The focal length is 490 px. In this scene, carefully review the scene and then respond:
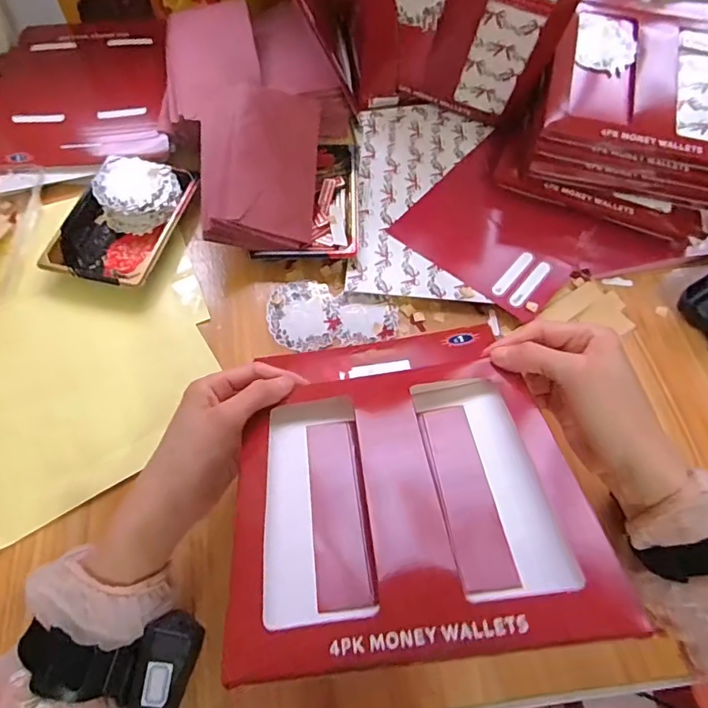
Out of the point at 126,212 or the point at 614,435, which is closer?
the point at 614,435

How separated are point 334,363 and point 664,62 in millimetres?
475

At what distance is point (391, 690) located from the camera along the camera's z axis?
0.341 meters

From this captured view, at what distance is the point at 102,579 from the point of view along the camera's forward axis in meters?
0.293

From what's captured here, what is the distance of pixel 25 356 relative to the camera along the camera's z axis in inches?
17.73

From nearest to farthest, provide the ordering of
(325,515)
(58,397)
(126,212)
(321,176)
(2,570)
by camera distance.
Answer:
1. (325,515)
2. (2,570)
3. (58,397)
4. (126,212)
5. (321,176)

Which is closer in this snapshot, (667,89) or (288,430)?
(288,430)

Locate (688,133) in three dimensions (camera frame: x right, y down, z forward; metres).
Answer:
(0.311, -0.206, 0.475)

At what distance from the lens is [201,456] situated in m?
0.313

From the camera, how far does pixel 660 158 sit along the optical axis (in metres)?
0.479

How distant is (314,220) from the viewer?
0.523 m

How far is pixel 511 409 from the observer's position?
0.325 meters

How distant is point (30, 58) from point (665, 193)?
2.500ft

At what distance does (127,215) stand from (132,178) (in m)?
0.049

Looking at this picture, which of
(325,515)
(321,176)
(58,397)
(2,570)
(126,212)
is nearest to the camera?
(325,515)

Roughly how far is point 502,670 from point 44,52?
0.830 metres

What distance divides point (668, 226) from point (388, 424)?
40.1cm

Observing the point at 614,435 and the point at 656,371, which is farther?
the point at 656,371

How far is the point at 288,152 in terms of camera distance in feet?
1.690

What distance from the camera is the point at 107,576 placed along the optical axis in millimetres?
292

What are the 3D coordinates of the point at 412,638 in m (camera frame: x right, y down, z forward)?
(0.026, 0.131, 0.229)

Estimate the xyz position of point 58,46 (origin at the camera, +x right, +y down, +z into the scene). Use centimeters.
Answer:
(-38.5, -40.0, 62.2)

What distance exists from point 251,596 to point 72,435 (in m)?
0.269
